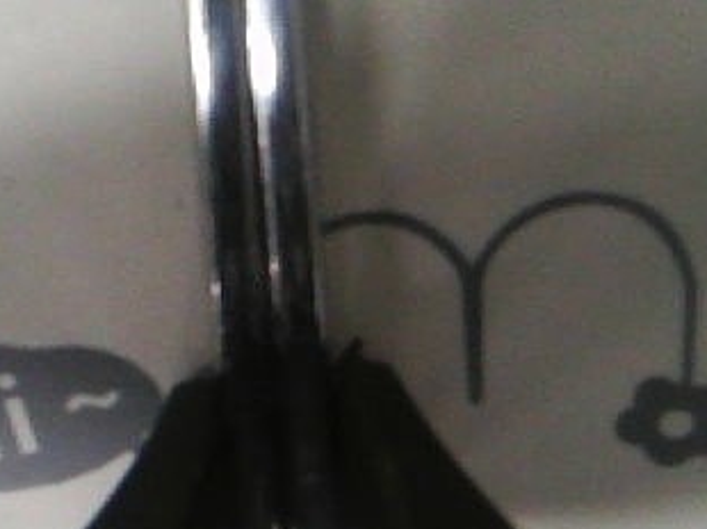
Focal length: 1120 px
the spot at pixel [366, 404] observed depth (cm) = 10.7
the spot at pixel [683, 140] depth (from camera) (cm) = 11.5
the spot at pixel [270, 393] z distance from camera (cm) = 11.7
